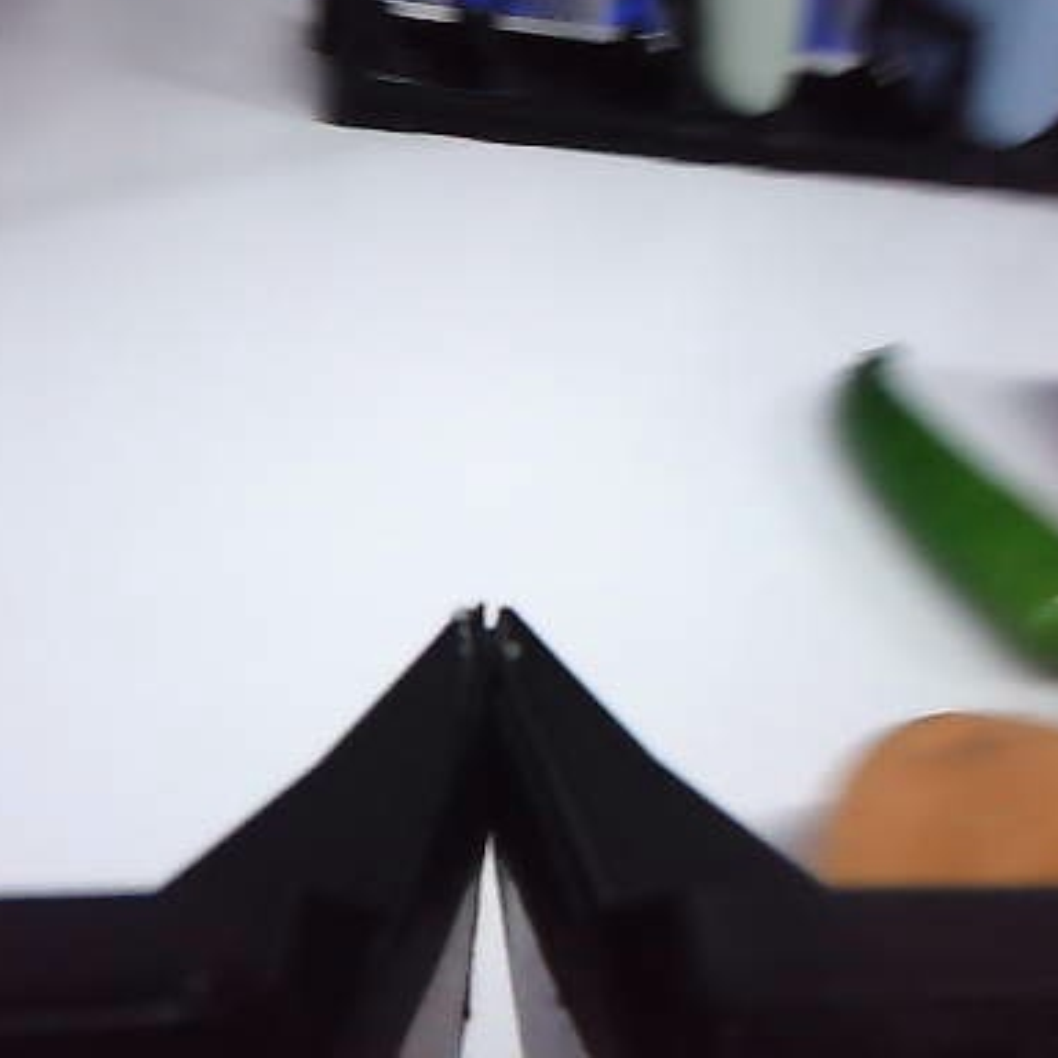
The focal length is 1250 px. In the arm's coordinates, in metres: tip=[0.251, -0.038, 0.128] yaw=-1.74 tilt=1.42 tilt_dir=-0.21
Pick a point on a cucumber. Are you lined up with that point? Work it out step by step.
Cucumber: at (979, 524)
Going straight down, the gripper lands: below the image
Gap right in the image ~ 0.157 m
Gap up in the image ~ 0.175 m
Image right, in the arm's axes = (cos(yaw), sin(yaw)) = (cos(-1.74), sin(-1.74)) = (-0.168, -0.986)
Image up, in the arm's axes = (-sin(yaw), cos(yaw)) = (0.986, -0.168)
Move = gap right * image right + gap up * image up = 0.157 * (-0.168, -0.986) + 0.175 * (0.986, -0.168) = (0.146, -0.184) m
New position = tip + move = (0.251, -0.038) + (0.146, -0.184) = (0.397, -0.222) m
Length of the move = sqrt(0.146**2 + (-0.184)**2) = 0.235 m
Lined up (within 0.02 m)? 0.235 >= 0.02, so no
